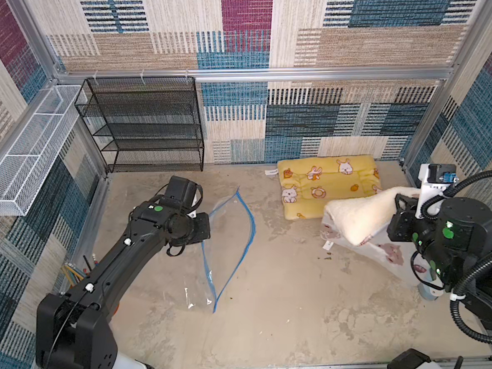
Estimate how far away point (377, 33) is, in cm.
88.1
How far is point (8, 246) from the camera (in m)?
0.761
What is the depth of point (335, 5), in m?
0.821
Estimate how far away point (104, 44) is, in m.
0.887
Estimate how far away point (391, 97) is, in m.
1.050
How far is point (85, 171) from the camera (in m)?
1.149
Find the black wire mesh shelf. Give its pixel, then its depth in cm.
(139, 124), 110.8 cm
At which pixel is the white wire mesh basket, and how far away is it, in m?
(14, 186), 0.718 m
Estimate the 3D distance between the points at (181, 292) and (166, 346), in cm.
13.8
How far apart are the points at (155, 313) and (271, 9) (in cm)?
87.3
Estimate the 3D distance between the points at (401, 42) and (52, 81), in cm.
101.3
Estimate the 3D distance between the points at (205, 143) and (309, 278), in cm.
59.9
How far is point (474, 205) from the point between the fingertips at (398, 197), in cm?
20.0
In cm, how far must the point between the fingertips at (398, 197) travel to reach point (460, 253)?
21.2
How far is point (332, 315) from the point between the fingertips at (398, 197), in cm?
41.0
